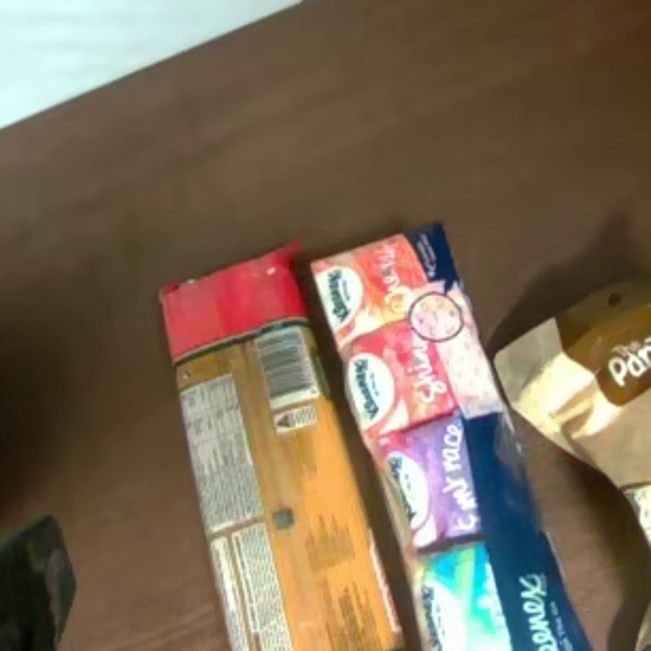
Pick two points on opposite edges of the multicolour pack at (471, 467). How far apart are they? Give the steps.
Actual size ≈ 6.4 cm
Edge pixels: (387, 495), (520, 451)
Apparent size = √((520 - 387)² + (495 - 451)²) = 140 px
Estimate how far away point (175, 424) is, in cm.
40.9
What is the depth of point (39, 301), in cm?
46.2
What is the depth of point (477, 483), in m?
0.305
